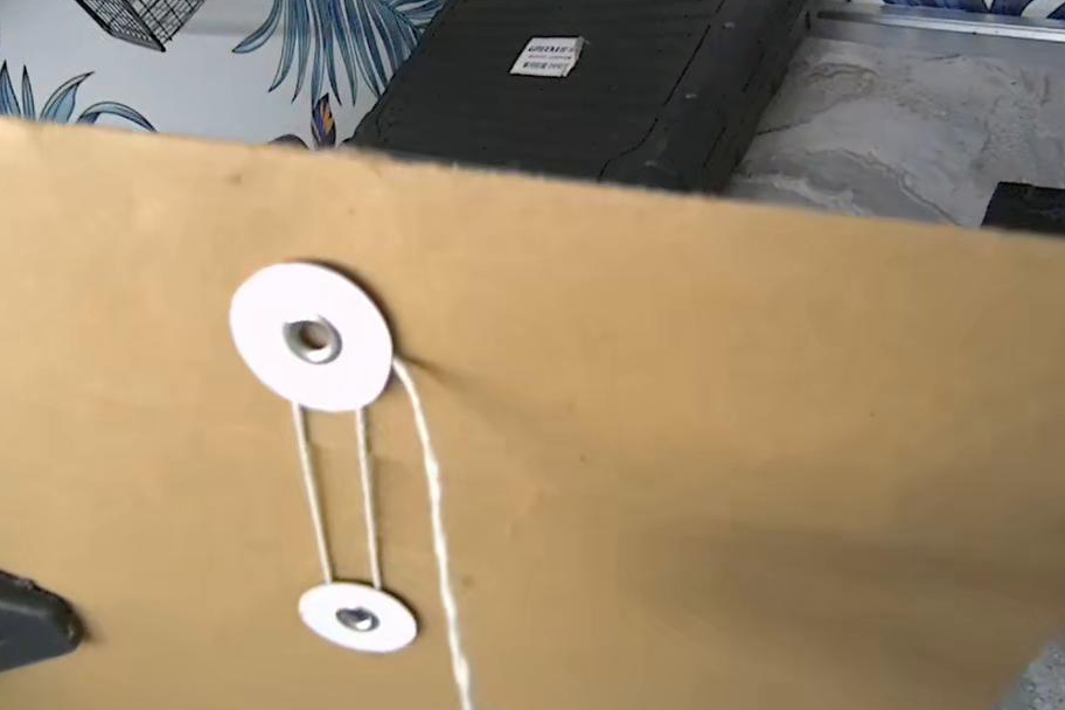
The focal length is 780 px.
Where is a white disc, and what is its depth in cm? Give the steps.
Position in the image: (314, 345)
Edges: (251, 275), (374, 398)
Apparent span = √((374 - 251)² + (398 - 275)²) = 174 px
Physical span ≈ 2.4 cm
Distance from the camera = focal length · physical span / apparent span = 780 · 2.4 / 174 = 10.8 cm
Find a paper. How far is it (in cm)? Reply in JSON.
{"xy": [813, 446], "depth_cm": 10.7}
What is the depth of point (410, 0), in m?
0.856
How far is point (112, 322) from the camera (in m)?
0.123
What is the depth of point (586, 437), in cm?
11.5
